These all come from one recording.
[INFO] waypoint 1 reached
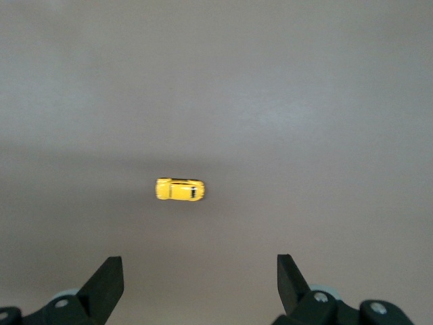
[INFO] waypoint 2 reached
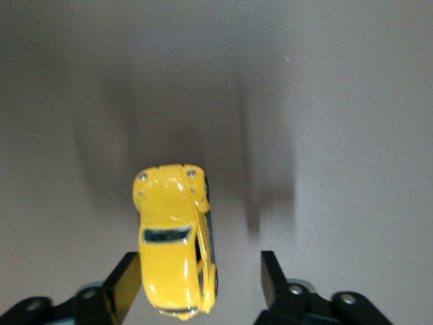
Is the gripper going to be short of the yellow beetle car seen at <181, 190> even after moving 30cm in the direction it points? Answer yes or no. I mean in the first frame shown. yes
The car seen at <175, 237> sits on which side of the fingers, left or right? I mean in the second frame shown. left
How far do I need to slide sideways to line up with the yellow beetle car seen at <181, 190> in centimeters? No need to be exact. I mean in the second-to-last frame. 7cm left
